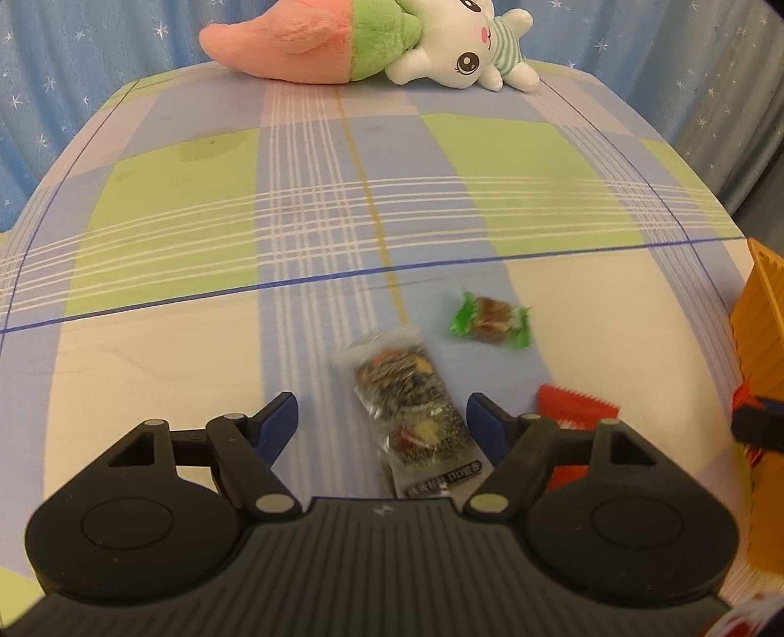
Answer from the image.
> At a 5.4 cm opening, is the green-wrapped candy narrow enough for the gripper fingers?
Yep
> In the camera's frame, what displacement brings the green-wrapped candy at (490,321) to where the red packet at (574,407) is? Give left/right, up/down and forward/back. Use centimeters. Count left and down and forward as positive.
(-3.9, 4.2, -2.3)
